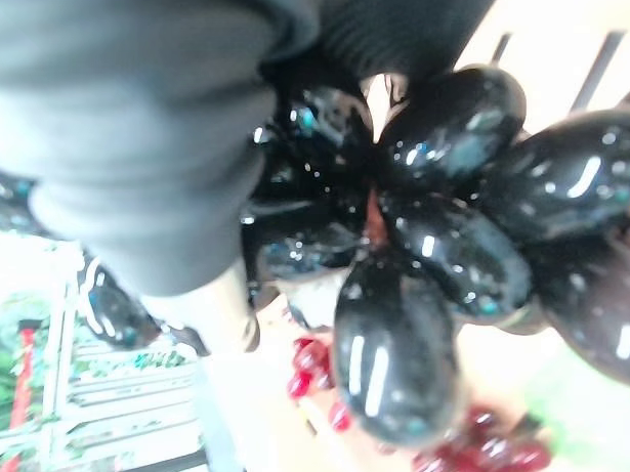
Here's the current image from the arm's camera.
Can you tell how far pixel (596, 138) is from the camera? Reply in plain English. Pixel (596, 138) is at a depth of 2.5 inches.
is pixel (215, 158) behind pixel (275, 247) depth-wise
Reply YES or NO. NO
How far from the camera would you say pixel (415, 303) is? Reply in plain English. From the viewpoint of this photo, pixel (415, 303) is 2.6 inches away.
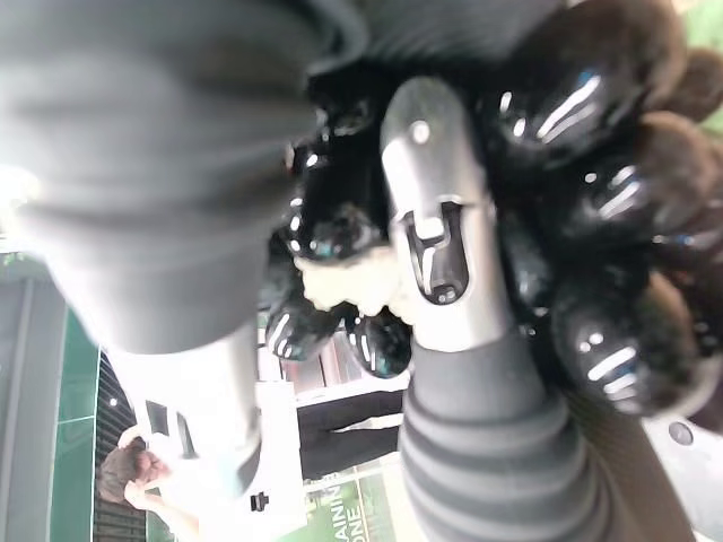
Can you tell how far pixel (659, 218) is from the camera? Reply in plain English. Pixel (659, 218) is at a depth of 2.7 inches.
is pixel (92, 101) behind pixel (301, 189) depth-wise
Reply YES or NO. NO
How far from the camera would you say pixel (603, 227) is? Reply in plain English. From the viewpoint of this photo, pixel (603, 227) is 2.8 inches away.
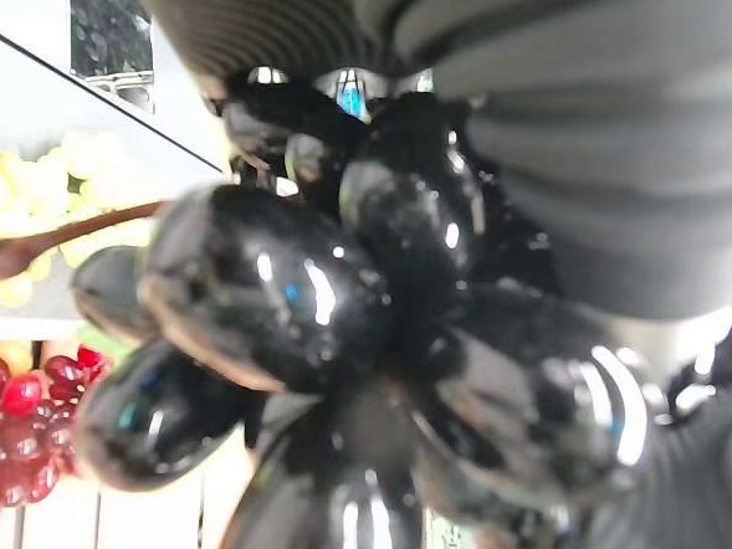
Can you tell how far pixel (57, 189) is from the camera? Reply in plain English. Pixel (57, 189) is at a depth of 11.1 inches.
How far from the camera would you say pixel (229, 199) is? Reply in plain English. From the viewpoint of this photo, pixel (229, 199) is 2.5 inches away.
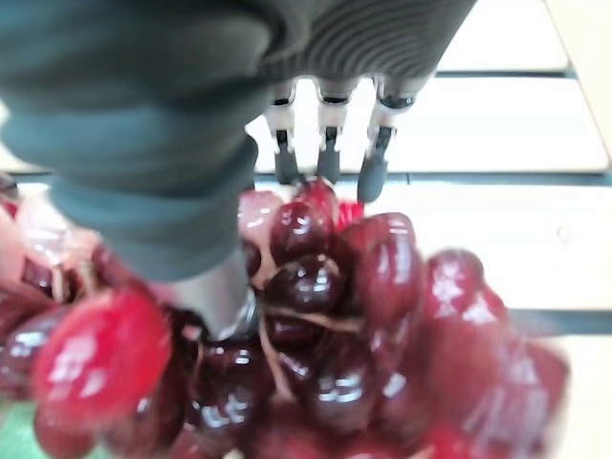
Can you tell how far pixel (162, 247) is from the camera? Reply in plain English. Pixel (162, 247) is at a depth of 2.5 inches.
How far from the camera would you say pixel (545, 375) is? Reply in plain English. From the viewpoint of this photo, pixel (545, 375) is 3.2 inches away.
